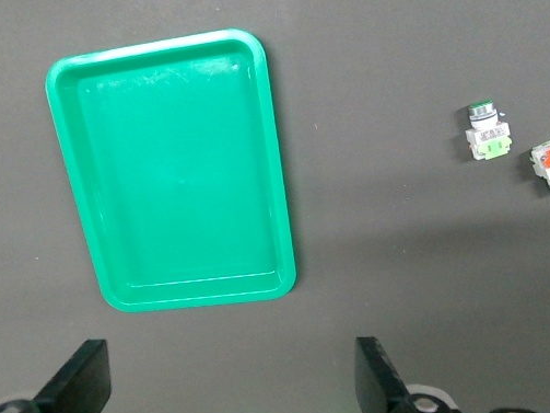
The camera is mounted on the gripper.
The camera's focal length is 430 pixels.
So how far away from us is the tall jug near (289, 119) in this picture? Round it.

not in view

Find a green tray. Give the pixel, then the depth in meters.

(171, 169), 0.54 meters

Distance, the spot at pixel (190, 209) to the spot at pixel (151, 369)? Round it.

0.26 meters

